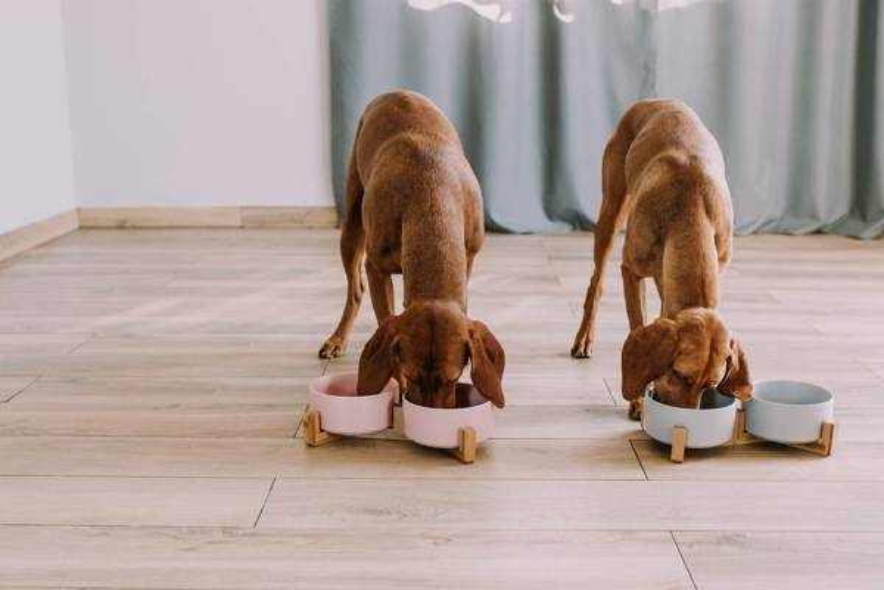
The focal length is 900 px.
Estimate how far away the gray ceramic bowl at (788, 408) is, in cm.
201.4
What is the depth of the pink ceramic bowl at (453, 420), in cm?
196.4
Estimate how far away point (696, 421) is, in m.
1.981
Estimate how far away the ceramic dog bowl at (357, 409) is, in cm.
203.7
